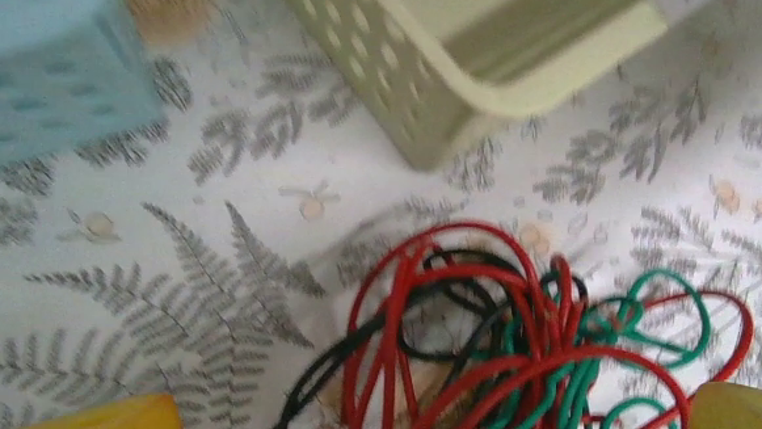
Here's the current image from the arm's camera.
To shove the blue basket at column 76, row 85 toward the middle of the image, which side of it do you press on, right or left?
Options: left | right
left
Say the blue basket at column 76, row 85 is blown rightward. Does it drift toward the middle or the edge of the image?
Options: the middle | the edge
the middle
